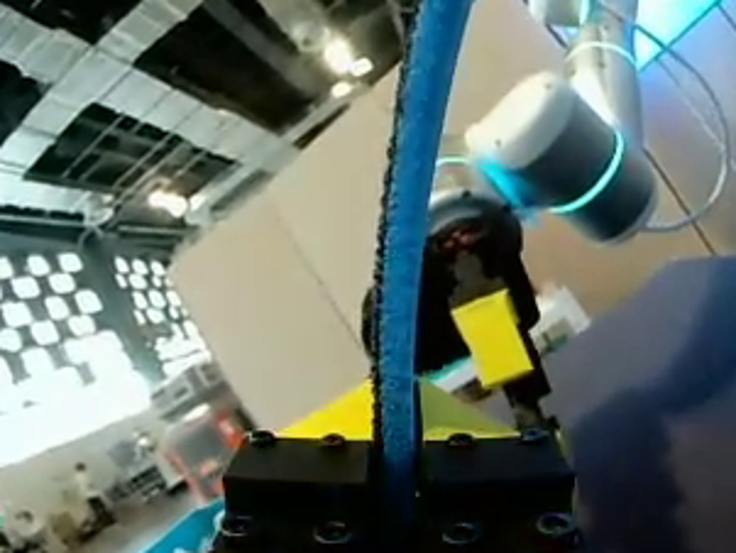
1. Tell me the distance between the thin blue strip located at 429,77 and the spot at 6,20. Answer in m.
5.86 m.
2. Depth to the spot at 284,204, please. Answer in m.
2.53 m.
3. Which of the spot at 18,356 and the thin blue strip located at 429,77 is at the front, depth-wise?
The thin blue strip located at 429,77.
4. Compute the depth difference, the spot at 6,20 minus the spot at 517,529. Answer in m.
3.78 m.
5. Is the spot at 345,45 in excess of 3 m from the lens?
Yes.
6. Which is farther out, the spot at 13,314 or the spot at 685,13?
The spot at 13,314.
7. How far are the spot at 284,204 and the spot at 13,314 from each other? Answer in m.
5.86 m.
